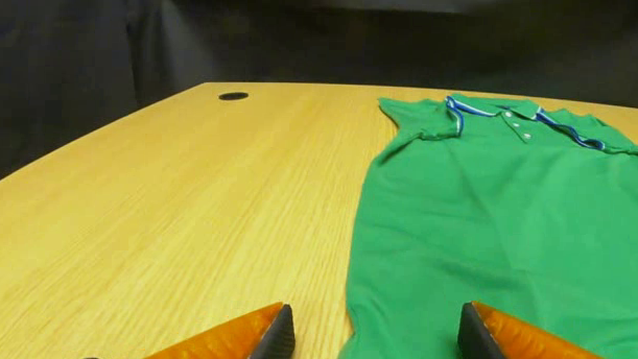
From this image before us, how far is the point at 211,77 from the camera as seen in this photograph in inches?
29.27

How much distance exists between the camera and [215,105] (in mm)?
518

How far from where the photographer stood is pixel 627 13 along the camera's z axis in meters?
0.404

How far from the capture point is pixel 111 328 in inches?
5.69

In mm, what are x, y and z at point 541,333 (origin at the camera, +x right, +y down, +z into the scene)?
(80, 70, 94)

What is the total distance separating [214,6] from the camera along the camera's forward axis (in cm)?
64.6

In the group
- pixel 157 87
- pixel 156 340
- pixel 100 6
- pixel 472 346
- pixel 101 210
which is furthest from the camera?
pixel 157 87

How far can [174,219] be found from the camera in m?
0.242

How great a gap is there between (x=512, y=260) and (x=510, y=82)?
56.7cm

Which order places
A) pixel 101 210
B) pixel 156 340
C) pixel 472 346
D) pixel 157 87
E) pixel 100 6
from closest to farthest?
pixel 472 346
pixel 156 340
pixel 101 210
pixel 100 6
pixel 157 87

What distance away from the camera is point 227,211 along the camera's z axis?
0.254 meters

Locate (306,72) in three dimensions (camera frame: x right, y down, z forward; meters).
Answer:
(-0.031, -0.262, 0.691)

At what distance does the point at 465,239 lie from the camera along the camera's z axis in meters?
0.208

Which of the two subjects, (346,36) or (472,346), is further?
(346,36)

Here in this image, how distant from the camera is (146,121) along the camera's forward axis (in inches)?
17.70

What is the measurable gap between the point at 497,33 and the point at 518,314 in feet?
2.032

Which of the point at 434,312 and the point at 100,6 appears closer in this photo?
the point at 434,312

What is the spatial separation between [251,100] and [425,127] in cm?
29.7

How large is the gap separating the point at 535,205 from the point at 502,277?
9.7 cm

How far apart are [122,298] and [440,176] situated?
0.898ft

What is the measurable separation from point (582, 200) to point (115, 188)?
42.3 cm

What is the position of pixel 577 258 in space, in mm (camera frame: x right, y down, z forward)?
(171, 67, 171)

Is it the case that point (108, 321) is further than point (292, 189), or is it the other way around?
point (292, 189)
